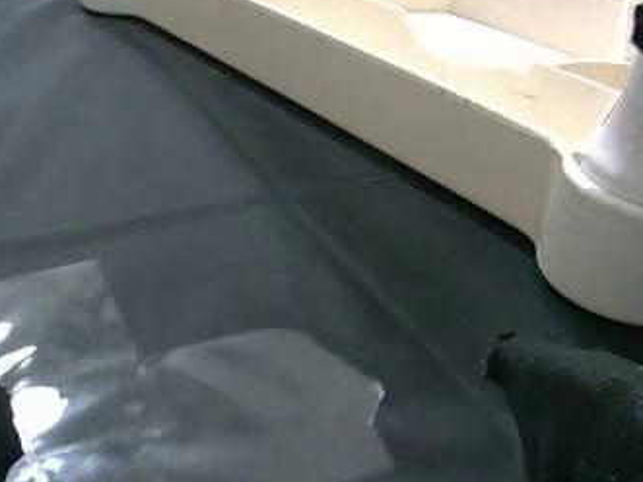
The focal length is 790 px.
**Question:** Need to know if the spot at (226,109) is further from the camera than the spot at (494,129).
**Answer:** Yes

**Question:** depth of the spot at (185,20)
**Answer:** 15.4 in.

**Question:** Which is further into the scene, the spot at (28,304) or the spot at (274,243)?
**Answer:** The spot at (274,243), by depth.

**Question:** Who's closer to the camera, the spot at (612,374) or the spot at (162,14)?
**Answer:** I'd say the spot at (612,374).

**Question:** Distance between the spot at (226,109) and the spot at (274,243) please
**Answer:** It comes to 4.1 in.

